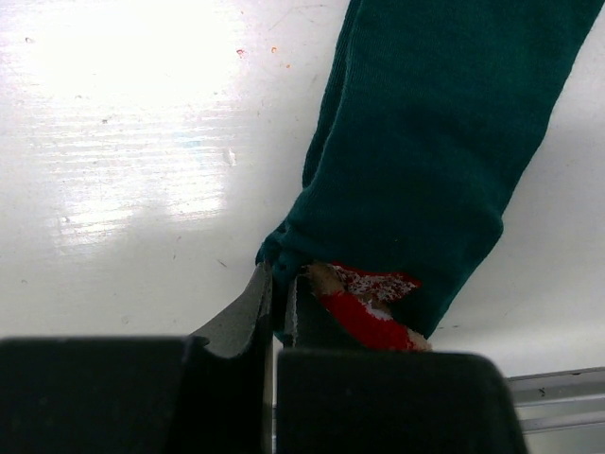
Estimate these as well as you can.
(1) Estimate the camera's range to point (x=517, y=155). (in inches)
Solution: 5.7 inches
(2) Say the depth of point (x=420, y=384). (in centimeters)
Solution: 3.2 centimeters
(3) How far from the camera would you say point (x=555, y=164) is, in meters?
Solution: 0.151 meters
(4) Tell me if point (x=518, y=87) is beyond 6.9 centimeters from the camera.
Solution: Yes
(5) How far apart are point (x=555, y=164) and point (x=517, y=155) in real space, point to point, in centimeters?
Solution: 2.2 centimeters
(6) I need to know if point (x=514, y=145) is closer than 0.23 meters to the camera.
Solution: Yes
